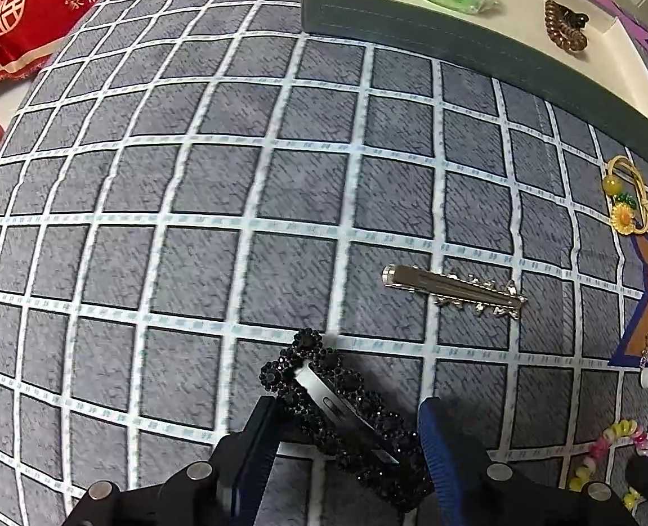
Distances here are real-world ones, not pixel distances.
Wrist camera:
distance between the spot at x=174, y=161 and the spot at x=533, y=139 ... 158 mm.
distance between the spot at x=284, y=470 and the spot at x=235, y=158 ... 110 mm.
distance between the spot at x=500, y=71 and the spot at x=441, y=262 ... 120 mm.
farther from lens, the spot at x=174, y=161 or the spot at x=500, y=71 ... The spot at x=500, y=71.
